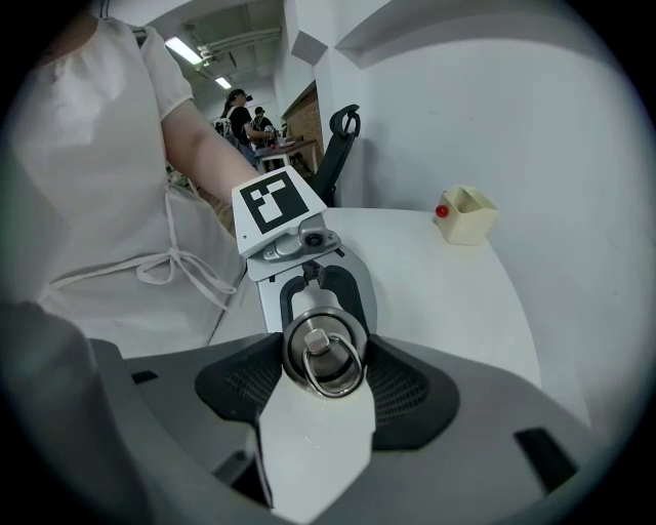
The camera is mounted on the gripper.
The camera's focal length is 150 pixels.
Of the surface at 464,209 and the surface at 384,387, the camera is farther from the surface at 464,209.
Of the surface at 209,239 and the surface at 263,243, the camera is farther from the surface at 209,239.
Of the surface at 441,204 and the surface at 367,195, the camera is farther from the surface at 367,195.
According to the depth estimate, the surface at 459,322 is 0.205 m from the camera.
